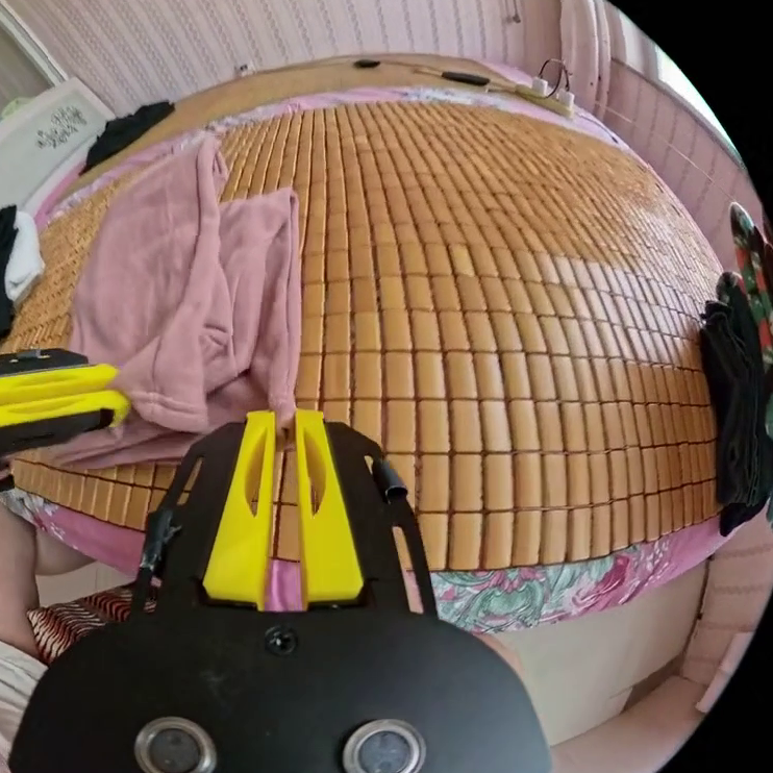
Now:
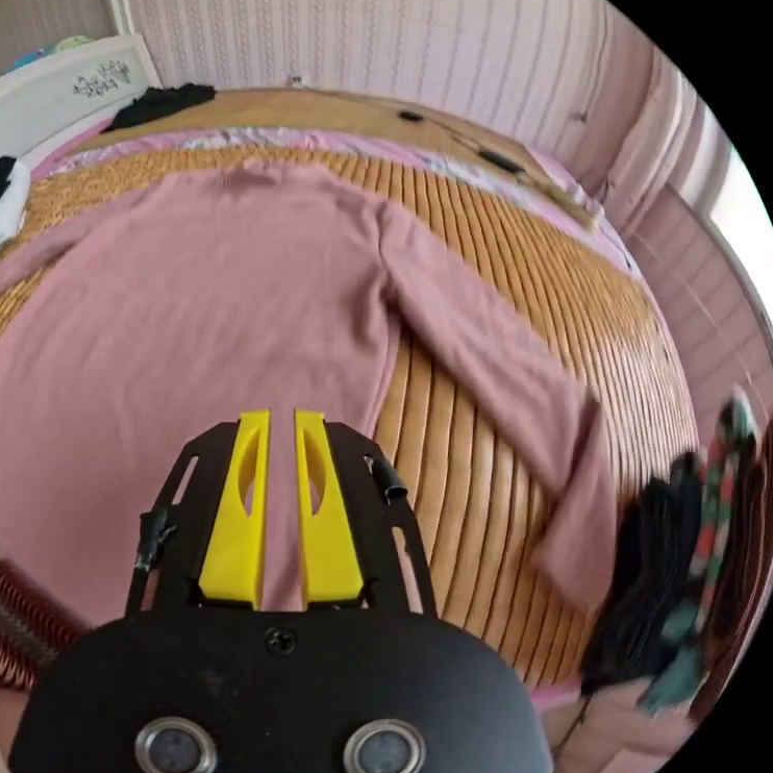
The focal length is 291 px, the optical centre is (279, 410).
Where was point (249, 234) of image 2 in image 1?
[286, 187]
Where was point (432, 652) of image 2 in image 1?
on the gripper
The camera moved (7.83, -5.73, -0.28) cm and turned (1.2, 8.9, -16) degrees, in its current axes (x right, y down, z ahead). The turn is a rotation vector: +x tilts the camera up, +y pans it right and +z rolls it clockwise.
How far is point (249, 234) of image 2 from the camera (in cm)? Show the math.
Match in image 1: (286, 187)
Lens distortion: too large to triangulate
Depth: about 33.7 cm
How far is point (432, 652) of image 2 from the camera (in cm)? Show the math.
Match in image 1: it moves with the camera, so can't triangulate
Depth: about 3.9 cm
